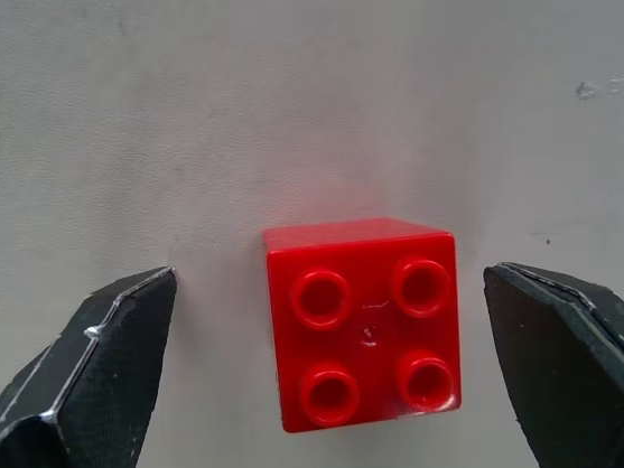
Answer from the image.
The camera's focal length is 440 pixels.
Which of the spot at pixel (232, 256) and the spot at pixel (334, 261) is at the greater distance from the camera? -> the spot at pixel (232, 256)
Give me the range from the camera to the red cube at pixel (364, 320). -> about 0.084 m
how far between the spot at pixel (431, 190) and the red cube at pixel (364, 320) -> about 0.041 m
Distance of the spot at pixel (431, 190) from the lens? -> about 0.108 m
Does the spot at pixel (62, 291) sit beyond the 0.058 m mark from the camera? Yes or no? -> yes
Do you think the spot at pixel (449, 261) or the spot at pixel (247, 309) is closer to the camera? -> the spot at pixel (449, 261)
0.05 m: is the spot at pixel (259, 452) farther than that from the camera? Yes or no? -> yes
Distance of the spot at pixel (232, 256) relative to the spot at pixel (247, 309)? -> about 0.013 m
